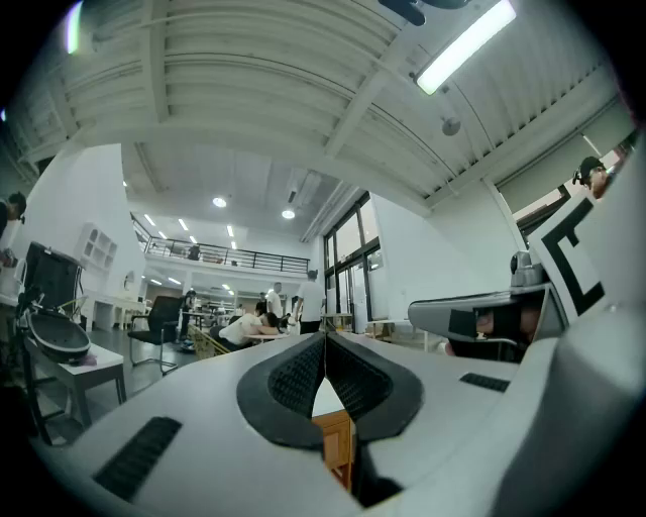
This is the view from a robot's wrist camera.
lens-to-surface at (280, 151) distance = 1.27 meters
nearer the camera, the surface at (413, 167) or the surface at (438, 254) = the surface at (413, 167)
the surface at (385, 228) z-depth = 3.16 meters
